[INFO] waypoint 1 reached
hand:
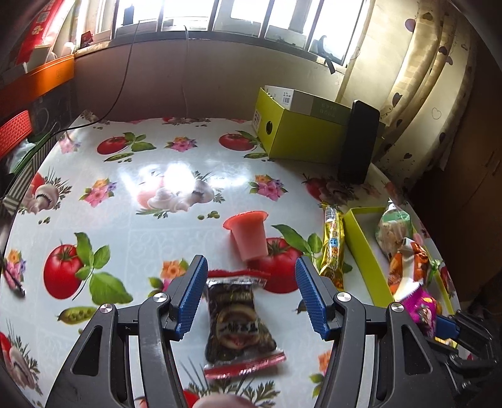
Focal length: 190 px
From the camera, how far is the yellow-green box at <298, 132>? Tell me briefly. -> 11.8 in from the camera.
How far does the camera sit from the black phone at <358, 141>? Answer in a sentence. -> I'd estimate 11.8 in.
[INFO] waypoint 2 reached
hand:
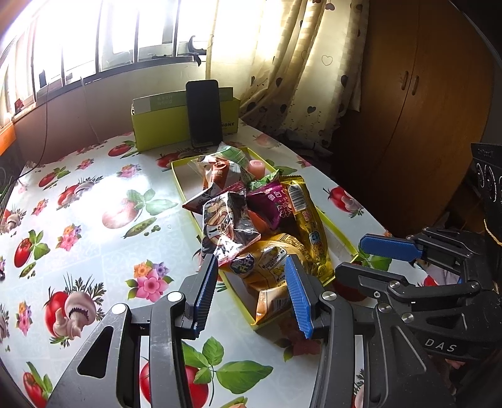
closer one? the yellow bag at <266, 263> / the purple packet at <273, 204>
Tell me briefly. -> The yellow bag, by the look of it.
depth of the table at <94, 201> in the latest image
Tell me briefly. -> Maybe 10.3 in.
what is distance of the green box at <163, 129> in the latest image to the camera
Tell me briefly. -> 15.2 in or so.
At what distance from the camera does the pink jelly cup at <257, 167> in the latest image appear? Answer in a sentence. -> The depth is 11.7 in.
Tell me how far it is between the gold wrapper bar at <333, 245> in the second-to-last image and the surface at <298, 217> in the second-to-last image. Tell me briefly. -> Somewhere around 2.5 in.
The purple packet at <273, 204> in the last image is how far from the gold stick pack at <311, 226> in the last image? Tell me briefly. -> Looks like 2.0 in.
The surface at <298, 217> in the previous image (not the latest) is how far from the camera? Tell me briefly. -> Around 9.8 in.
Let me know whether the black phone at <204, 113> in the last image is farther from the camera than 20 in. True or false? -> false
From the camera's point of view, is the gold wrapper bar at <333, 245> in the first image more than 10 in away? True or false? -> false
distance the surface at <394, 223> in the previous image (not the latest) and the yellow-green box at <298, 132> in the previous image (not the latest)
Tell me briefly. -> Close to 8.2 in.
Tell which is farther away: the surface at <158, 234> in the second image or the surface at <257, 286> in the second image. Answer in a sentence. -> The more distant is the surface at <158, 234> in the second image.
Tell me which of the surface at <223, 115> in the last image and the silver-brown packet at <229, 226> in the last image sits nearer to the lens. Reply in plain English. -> Looks like the silver-brown packet at <229, 226> in the last image.
